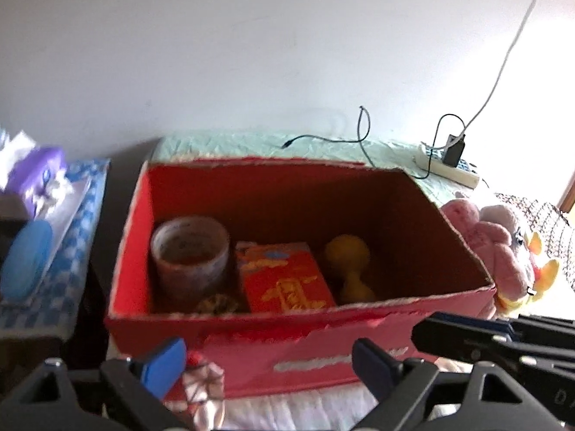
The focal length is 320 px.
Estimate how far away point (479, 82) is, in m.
0.662
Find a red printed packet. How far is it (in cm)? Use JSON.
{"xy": [285, 284], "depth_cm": 31.6}
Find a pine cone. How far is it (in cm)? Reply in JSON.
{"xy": [216, 303], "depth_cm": 29.3}
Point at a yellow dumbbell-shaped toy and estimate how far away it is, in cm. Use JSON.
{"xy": [349, 265], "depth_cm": 35.2}
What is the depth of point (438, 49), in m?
0.591
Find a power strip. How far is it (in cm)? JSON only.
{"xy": [448, 171], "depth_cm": 64.8}
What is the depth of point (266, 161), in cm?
32.2
